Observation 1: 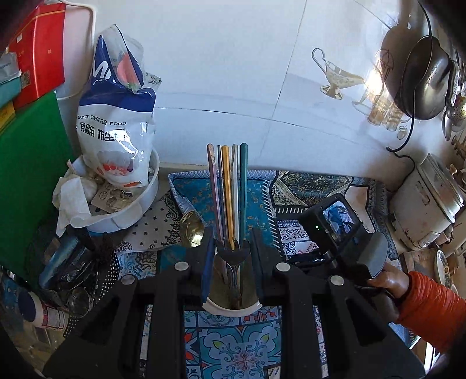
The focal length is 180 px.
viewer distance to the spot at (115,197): 25 cm
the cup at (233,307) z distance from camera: 17 cm
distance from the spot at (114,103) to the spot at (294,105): 29 cm
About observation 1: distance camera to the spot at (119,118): 17 cm
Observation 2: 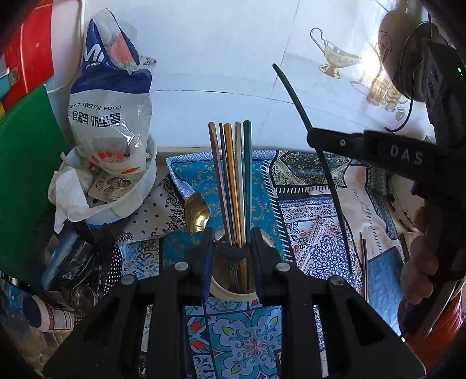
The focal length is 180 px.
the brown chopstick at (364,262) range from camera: 30 cm
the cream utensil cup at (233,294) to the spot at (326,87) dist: 37 cm
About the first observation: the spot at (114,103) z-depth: 16 cm
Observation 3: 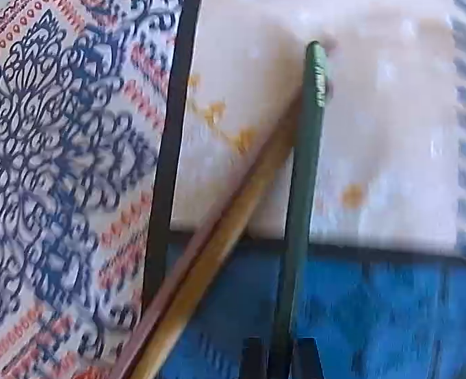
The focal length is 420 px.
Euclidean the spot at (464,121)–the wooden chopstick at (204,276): 10 cm
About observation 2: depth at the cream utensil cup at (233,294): 17 cm
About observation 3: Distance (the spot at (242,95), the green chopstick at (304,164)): 4 cm
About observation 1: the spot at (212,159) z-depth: 19 cm
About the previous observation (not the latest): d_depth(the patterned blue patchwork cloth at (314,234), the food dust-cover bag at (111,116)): 17 cm
